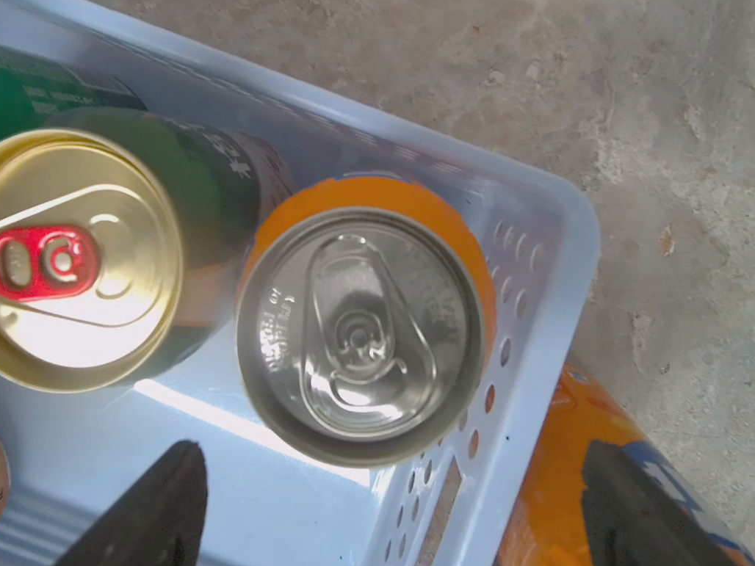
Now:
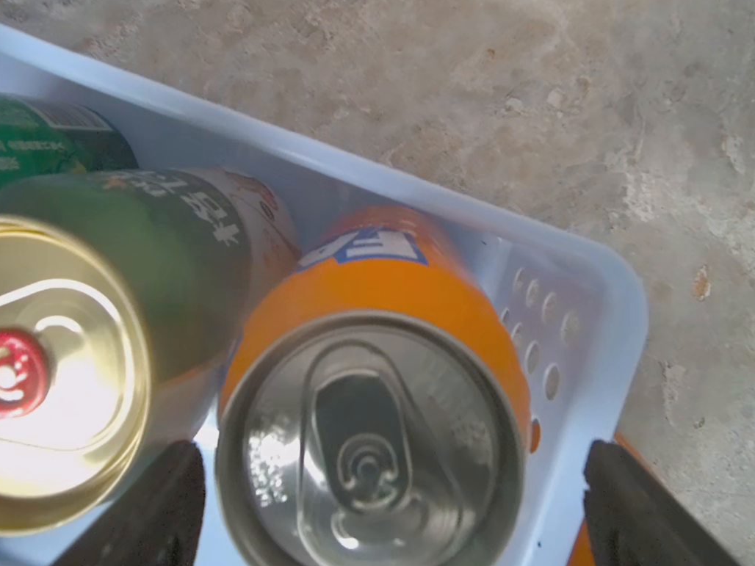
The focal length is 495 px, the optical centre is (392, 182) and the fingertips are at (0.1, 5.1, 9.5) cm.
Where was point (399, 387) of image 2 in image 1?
[385, 273]
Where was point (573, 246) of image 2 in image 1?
[537, 178]
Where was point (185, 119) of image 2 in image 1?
[206, 70]
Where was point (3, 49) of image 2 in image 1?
[51, 7]
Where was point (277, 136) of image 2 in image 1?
[286, 84]
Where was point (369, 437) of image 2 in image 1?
[360, 312]
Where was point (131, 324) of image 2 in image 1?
[167, 221]
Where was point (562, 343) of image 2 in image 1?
[530, 272]
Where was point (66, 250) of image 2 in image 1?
[114, 160]
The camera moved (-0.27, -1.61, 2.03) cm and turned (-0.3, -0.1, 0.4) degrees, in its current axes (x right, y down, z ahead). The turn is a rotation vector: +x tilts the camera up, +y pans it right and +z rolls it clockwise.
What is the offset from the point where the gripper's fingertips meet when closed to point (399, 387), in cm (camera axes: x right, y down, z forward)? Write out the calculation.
Same point in image 1: (385, 273)
Lens distortion: small
With the camera's turn undone = (385, 273) rotated by (0.3, 0.1, -0.4) degrees = (386, 270)
Disparity in y = 270 - 387 = -117 px
Pixels from centre = 270 - 182 = 88 px
Depth = (focal length * move down - pixels from centre * move ahead) / disparity = (495 * (-1.61) - 88 * 2.03) / (-117) = (-796.95 - 178.64) / (-117) = -975.59 / (-117) = 8.3 cm
Right of the camera ≈ 0.1 cm
Down from the camera ≈ 3.2 cm
From the fingertips = (right, down, depth) - fingertips = (0.1, 3.2, 8.3) - (0.1, 5.1, 9.5) = (0.0, -1.9, -1.2) cm
Would the fingertips close on that exact spot? no
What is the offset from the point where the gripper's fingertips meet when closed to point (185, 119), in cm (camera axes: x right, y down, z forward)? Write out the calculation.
Same point in image 1: (206, 70)
Lens distortion: small
With the camera's turn undone = (206, 70) rotated by (0.3, 0.1, -0.4) degrees = (206, 69)
Disparity in y = 69 - 119 = -50 px
Pixels from centre = 69 - 182 = -113 px
Depth = (focal length * move down - pixels from centre * move ahead) / disparity = (495 * (-1.61) - (-113) * 2.03) / (-50) = (-796.95 - (-229.39)) / (-50) = -567.56 / (-50) = 11.4 cm
Right of the camera = (x - centre x) * depth / focal length = (185 - 392) * 11.4 / 495 = -4.8 cm
Down from the camera = (y - centre y) * depth / focal length = (119 - 182) * 11.4 / 495 = -1.5 cm
From the fingertips = (right, down, depth) - fingertips = (-4.8, -1.5, 11.4) - (0.1, 5.1, 9.5) = (-4.9, -6.6, 1.9) cm
Would the fingertips close on that exact spot? no
